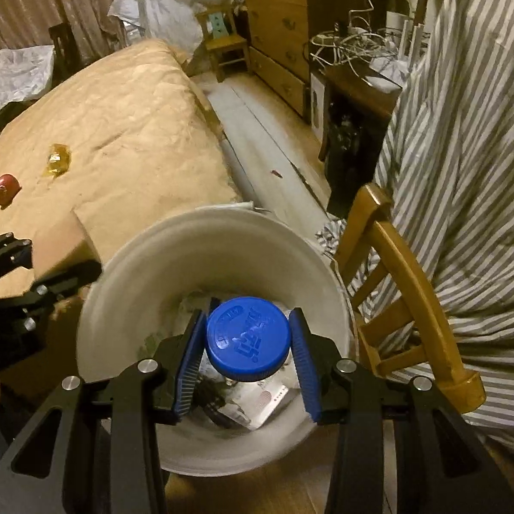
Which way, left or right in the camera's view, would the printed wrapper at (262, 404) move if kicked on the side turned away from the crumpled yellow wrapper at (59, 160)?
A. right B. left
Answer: B
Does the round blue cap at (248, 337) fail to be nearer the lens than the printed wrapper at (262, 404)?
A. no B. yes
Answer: A
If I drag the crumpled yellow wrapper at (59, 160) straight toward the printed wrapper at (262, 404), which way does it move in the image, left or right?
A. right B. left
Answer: A
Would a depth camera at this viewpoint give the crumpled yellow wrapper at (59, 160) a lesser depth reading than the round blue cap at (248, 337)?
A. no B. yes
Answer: A
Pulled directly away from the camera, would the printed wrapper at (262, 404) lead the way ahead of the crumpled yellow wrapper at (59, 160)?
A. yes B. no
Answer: B
